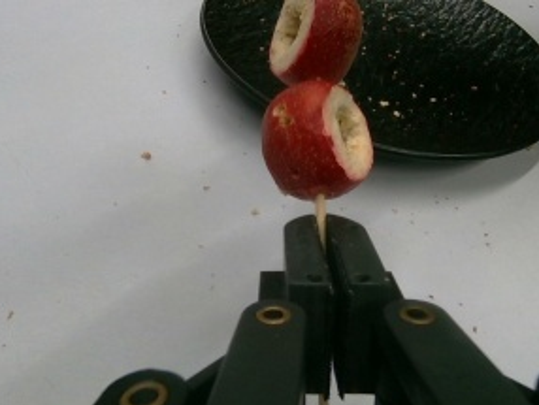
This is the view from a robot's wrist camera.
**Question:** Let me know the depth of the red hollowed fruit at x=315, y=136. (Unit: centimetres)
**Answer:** approximately 8.1 centimeters

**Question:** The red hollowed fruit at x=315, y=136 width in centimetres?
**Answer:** approximately 2.3 centimeters

